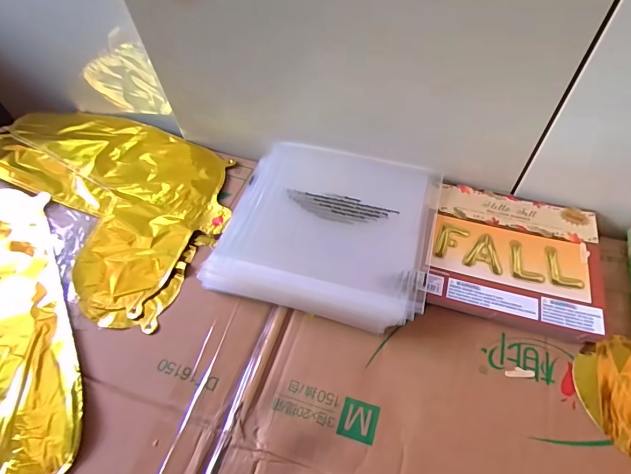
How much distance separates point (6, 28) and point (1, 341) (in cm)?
49.9

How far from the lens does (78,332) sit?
1.395 feet

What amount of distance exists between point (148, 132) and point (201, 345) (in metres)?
0.370

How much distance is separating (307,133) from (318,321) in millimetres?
312

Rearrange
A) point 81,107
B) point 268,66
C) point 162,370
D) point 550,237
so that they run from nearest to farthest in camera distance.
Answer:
1. point 162,370
2. point 550,237
3. point 268,66
4. point 81,107

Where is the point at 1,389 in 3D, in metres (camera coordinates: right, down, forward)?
(-0.306, 0.149, 0.400)

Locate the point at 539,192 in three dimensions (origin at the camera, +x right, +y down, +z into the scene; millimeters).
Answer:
(279, -56, 483)

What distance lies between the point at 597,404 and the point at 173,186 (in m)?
0.532

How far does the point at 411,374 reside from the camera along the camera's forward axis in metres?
0.384

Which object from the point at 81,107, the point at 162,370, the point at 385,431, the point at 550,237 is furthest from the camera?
the point at 81,107

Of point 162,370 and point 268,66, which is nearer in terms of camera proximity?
point 162,370

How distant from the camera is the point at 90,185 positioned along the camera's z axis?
55.1 cm

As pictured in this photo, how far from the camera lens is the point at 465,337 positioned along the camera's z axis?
1.304 ft

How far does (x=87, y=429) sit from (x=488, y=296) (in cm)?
40.7

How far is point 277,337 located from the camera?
413 mm

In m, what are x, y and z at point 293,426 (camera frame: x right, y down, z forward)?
(-0.019, 0.172, 0.361)

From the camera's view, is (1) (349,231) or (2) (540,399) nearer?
(2) (540,399)

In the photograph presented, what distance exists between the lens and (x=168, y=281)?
0.457 metres

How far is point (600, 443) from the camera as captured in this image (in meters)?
0.338

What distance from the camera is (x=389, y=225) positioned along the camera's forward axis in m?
0.457

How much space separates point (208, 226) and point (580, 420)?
0.435m

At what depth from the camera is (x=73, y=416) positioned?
1.256ft
